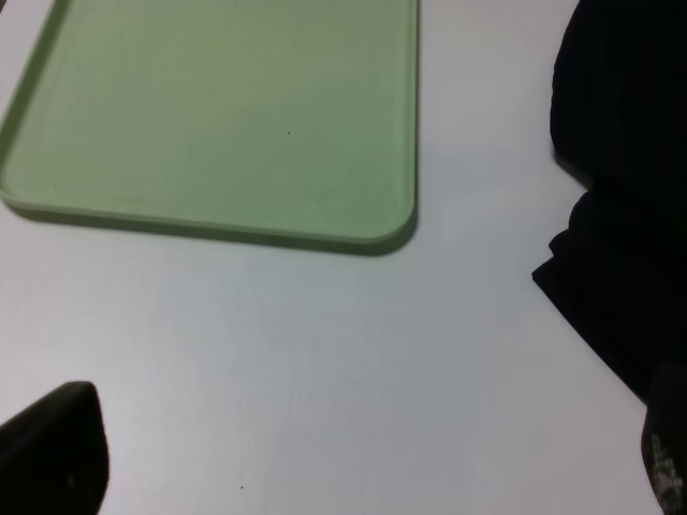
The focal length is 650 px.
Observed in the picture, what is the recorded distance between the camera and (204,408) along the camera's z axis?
1.153 feet

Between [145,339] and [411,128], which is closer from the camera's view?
[145,339]

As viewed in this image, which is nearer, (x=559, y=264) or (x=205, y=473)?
(x=205, y=473)

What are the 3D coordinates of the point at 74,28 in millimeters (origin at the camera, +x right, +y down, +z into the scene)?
(-193, -162, 474)

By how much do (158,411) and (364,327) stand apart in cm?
12.3

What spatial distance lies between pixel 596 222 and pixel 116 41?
35.4cm

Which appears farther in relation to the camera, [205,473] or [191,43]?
[191,43]

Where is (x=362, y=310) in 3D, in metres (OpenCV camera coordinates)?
(0.012, 0.034, 0.391)

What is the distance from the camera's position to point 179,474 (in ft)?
1.092

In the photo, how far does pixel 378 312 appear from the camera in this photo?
15.41 inches

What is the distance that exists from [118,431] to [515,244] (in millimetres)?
264

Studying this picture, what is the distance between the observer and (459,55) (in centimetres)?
51.3

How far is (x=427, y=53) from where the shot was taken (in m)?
0.511

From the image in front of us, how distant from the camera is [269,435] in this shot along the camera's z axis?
34.8 centimetres

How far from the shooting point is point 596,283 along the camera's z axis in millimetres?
404

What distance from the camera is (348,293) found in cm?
39.6

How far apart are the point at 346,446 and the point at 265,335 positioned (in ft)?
0.254

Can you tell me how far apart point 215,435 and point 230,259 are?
0.107 m

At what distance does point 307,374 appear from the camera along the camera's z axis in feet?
1.204

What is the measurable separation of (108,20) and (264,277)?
9.43 inches

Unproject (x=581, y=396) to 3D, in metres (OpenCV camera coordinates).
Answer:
(0.137, 0.082, 0.378)
